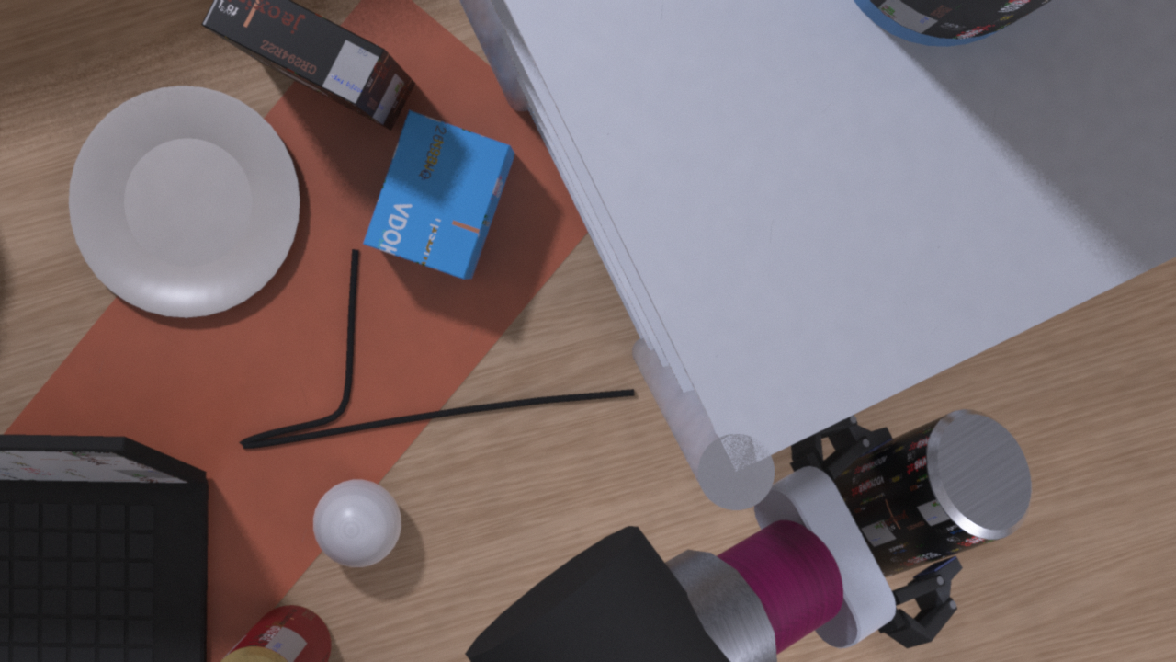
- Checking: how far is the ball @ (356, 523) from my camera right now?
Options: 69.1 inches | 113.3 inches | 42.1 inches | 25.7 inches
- 42.1 inches
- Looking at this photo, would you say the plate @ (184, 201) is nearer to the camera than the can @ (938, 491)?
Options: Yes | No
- No
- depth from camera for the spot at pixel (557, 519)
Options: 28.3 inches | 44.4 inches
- 44.4 inches
